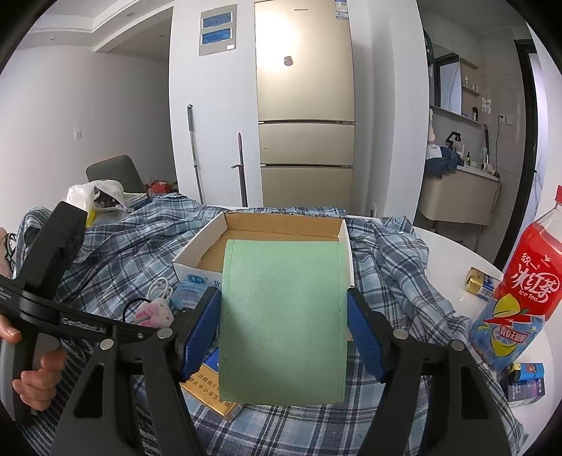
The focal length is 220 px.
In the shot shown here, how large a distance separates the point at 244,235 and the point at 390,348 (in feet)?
1.209

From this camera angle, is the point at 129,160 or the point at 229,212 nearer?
the point at 229,212

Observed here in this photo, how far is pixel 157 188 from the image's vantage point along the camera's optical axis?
2.674 m

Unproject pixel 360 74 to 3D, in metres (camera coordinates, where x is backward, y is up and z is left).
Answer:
(-1.226, 1.219, -0.608)

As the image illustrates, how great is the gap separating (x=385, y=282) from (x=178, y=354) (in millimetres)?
282

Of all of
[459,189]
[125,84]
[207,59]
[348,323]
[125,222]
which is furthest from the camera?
[125,84]

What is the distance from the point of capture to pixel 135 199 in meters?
0.560

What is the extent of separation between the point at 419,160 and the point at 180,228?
1328 millimetres

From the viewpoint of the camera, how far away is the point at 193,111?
1497 mm

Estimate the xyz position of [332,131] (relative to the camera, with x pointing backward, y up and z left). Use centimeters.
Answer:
(-103.0, 54.6, -27.8)

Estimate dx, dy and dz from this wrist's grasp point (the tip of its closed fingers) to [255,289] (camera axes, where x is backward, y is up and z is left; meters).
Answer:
(0.016, 0.007, 0.014)

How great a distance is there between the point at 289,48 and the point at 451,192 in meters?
1.333

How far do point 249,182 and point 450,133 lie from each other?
5.984 feet

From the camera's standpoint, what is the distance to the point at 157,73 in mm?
2292

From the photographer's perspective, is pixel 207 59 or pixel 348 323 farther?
pixel 207 59

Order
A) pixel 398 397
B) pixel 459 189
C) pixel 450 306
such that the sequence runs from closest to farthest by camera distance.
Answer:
pixel 398 397 < pixel 450 306 < pixel 459 189

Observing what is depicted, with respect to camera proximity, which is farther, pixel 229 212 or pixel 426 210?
pixel 426 210

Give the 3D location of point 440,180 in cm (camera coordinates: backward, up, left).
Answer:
(-108.0, 34.4, -103.4)

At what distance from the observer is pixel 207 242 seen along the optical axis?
0.369m

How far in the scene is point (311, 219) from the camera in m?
0.386

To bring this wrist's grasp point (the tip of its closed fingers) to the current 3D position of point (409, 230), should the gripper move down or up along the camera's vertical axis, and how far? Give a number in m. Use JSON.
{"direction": "up", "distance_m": 0.043}

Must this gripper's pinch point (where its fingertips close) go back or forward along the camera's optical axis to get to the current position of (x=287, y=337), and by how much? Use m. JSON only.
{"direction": "back", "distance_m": 0.027}

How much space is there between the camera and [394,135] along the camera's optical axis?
1.040 metres

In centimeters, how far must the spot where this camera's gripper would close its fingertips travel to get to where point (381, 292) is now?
20.0

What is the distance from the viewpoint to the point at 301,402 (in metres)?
0.086

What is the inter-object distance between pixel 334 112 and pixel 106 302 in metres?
1.184

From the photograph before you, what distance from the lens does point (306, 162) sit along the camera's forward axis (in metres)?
1.135
